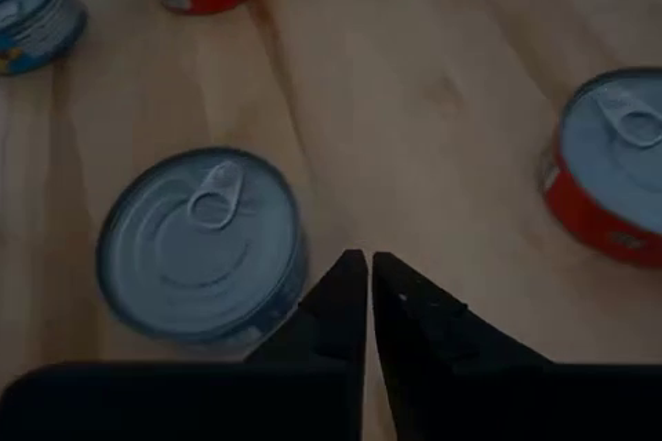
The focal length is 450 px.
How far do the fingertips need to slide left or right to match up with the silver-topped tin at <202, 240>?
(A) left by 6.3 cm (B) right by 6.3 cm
(A)
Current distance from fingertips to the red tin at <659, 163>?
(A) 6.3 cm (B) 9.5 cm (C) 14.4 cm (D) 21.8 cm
(C)
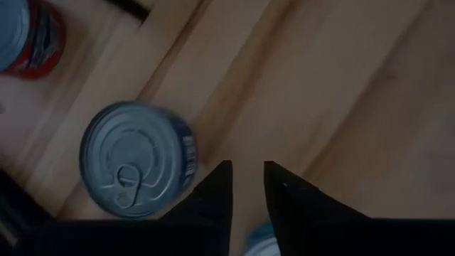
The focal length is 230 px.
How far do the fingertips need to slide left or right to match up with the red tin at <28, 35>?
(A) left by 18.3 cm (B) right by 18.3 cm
(A)
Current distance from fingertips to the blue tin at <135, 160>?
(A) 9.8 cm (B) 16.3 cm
(A)
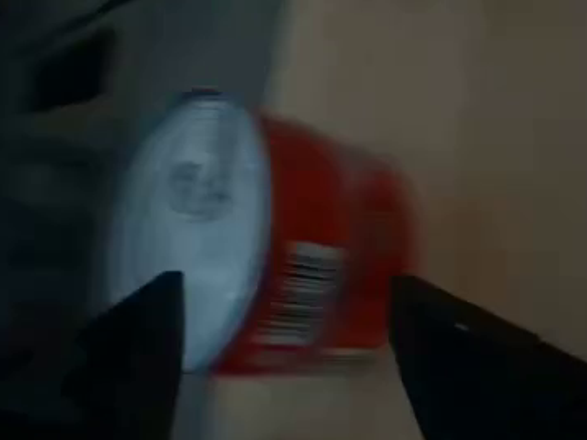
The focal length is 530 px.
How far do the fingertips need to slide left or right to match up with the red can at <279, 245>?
Left by 0.3 cm.
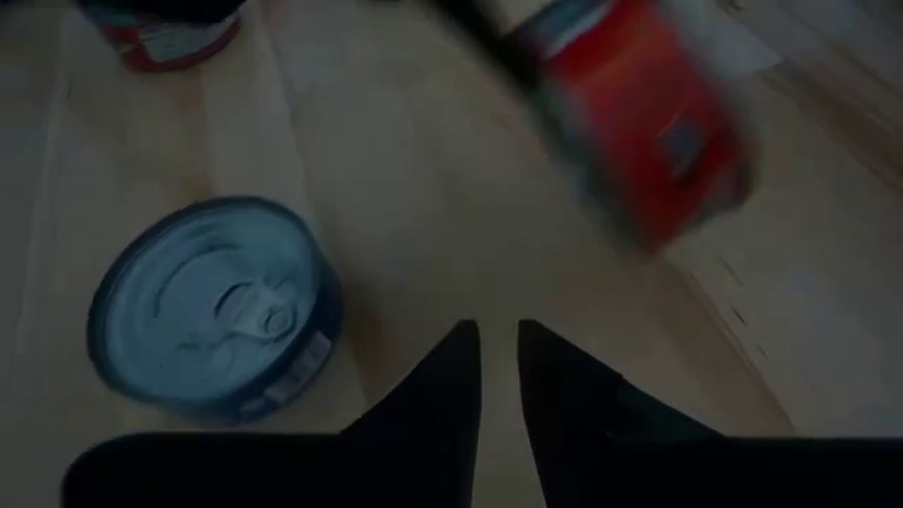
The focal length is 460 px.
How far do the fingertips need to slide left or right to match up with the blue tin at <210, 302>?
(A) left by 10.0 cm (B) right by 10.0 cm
(A)
